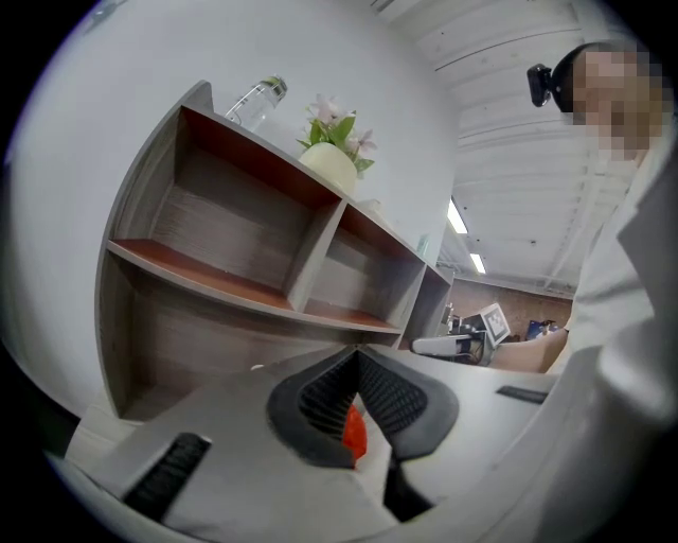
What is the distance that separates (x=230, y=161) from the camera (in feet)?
0.77

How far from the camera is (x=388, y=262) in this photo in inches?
20.53

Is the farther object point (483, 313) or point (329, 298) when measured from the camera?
point (329, 298)

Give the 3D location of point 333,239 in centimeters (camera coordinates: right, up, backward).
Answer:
(-2.9, 7.3, -40.4)

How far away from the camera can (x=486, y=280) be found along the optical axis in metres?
3.40

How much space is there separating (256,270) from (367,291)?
0.32m

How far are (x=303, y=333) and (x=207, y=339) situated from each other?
22.5 cm

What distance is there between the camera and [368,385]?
8.6 cm

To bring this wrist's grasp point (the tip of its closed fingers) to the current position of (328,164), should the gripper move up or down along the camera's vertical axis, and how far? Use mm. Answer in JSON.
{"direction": "up", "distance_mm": 232}

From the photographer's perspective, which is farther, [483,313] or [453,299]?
[453,299]

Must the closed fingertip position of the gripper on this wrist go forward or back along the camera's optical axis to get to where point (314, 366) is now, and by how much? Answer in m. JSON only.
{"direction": "back", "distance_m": 0.036}

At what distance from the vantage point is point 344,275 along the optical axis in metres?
0.44

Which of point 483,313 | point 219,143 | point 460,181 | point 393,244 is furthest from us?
point 460,181

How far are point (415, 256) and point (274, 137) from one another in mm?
441

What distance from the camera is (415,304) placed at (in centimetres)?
64.7

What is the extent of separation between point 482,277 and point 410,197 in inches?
178.59

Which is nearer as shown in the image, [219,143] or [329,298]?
[219,143]

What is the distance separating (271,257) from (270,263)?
0.045 feet

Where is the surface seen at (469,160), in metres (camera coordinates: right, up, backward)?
(1.441, 1.233, -1.347)

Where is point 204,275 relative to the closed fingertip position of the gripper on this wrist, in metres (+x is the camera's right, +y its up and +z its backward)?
(-0.217, 0.042, -0.085)

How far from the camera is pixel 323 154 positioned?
243 millimetres

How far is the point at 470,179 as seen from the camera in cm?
157.0

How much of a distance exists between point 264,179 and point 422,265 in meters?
0.45

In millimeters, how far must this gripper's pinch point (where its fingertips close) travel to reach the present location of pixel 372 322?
286

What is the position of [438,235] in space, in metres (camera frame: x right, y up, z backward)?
(0.460, 0.156, -0.714)

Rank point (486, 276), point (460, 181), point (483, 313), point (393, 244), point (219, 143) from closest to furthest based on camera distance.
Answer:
point (219, 143) → point (483, 313) → point (393, 244) → point (460, 181) → point (486, 276)

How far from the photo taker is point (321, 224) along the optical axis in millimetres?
287
